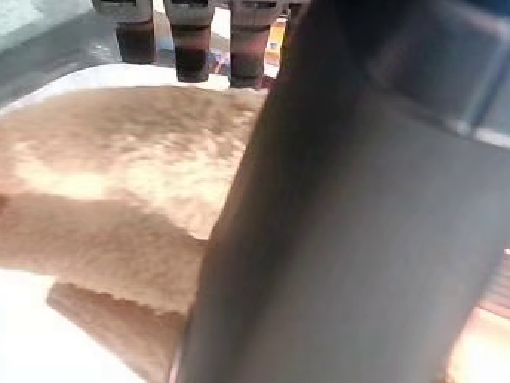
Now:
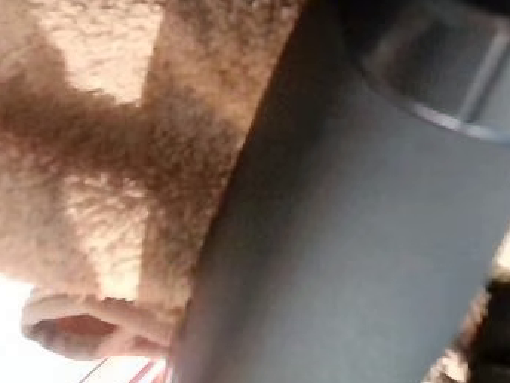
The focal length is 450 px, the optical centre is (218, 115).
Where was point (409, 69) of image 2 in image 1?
on the gripper
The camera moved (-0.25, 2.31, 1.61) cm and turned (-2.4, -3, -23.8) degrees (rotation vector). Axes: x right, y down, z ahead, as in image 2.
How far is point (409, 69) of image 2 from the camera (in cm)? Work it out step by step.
Same point in image 1: it moves with the camera, so can't triangulate
Depth by eye ≈ 5.1 cm
